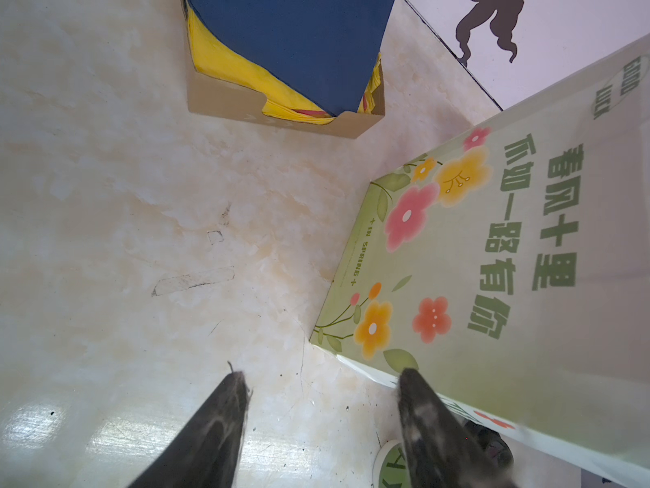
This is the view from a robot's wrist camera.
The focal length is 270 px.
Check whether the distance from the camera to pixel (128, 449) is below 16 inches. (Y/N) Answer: Y
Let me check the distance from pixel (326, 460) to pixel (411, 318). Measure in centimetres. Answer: About 20.3 centimetres.
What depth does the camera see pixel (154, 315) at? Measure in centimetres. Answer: Looks like 22.9 centimetres.
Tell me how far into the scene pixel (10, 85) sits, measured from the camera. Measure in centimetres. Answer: Looks like 19.4 centimetres.
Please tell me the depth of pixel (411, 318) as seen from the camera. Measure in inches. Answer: That's 7.6 inches.
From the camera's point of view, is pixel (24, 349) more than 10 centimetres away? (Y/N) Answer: Y
